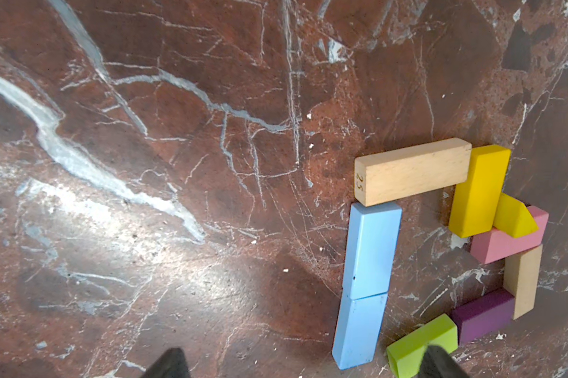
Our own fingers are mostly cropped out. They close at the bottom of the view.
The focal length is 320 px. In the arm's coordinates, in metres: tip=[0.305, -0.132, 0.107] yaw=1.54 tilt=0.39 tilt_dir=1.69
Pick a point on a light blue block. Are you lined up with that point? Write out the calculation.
Light blue block: at (374, 222)
Going straight down, the gripper lands at: (238, 210)
Gap right in the image: about 0.079 m
Gap up in the image: about -0.016 m
Image right, in the arm's axes = (cos(yaw), sin(yaw)) = (cos(1.54), sin(1.54)) = (0.031, 1.000)
Image up, in the arm's axes = (-sin(yaw), cos(yaw)) = (-1.000, 0.031)
Move = gap right * image right + gap up * image up = 0.079 * (0.031, 1.000) + (-0.016) * (-1.000, 0.031) = (0.018, 0.079) m
Target = tip + move = (0.305, -0.132) + (0.018, 0.079) = (0.323, -0.053) m
Distance to move = sqrt(0.018^2 + 0.079^2) = 0.081 m
Lined up (within 0.02 m)? 0.081 >= 0.02, so no
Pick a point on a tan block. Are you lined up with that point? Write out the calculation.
Tan block: at (393, 174)
Going straight down, the gripper lands at: (238, 210)
Gap right in the image: about 0.089 m
Gap up in the image: about 0.012 m
Image right, in the arm's axes = (cos(yaw), sin(yaw)) = (cos(1.54), sin(1.54)) = (0.031, 1.000)
Image up, in the arm's axes = (-sin(yaw), cos(yaw)) = (-1.000, 0.031)
Move = gap right * image right + gap up * image up = 0.089 * (0.031, 1.000) + 0.012 * (-1.000, 0.031) = (-0.009, 0.089) m
Target = tip + move = (0.305, -0.132) + (-0.009, 0.089) = (0.296, -0.043) m
Distance to move = sqrt((-0.009)^2 + 0.089^2) = 0.089 m
Lined up (within 0.02 m)? 0.089 >= 0.02, so no
